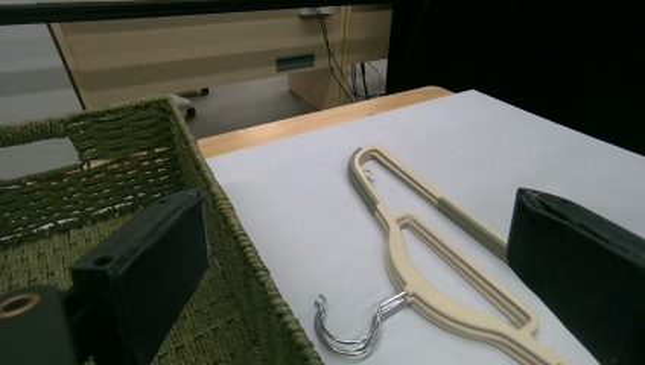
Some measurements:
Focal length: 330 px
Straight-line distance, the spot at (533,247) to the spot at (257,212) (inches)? 12.5 inches.
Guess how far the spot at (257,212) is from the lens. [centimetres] 37.0 centimetres.
